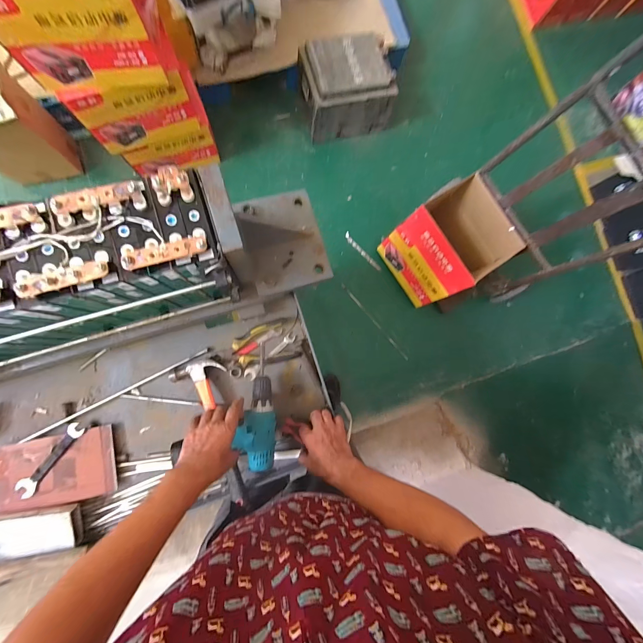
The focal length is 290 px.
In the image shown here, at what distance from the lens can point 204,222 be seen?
0.402 m

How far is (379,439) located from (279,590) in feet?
3.878

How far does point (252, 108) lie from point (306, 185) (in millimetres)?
485

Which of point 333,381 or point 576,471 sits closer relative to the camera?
point 333,381

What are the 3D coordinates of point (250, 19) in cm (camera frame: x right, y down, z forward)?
(-29.2, -123.8, 118.8)

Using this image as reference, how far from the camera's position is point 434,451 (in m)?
1.297

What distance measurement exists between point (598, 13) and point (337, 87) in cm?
159.6

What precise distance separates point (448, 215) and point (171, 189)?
1.187 metres

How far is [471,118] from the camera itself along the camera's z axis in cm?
155.5

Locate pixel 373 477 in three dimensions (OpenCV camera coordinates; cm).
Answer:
(8.9, 26.5, 49.1)

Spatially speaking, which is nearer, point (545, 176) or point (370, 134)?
point (545, 176)

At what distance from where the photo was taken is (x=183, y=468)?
438mm

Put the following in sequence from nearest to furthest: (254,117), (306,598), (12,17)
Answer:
1. (306,598)
2. (12,17)
3. (254,117)

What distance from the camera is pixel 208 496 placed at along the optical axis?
2.114ft

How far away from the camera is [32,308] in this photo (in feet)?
1.230

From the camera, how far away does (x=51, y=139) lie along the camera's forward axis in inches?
44.43

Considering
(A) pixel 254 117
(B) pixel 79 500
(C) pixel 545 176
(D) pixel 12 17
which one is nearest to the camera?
(B) pixel 79 500

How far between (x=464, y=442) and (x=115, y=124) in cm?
197.3

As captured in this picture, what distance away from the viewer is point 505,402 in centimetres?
155.9

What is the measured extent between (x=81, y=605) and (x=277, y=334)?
490 millimetres

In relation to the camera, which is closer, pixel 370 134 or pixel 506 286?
pixel 506 286

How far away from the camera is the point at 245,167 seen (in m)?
1.419

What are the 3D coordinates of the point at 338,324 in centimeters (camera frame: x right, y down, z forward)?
(8.3, 1.3, 141.4)
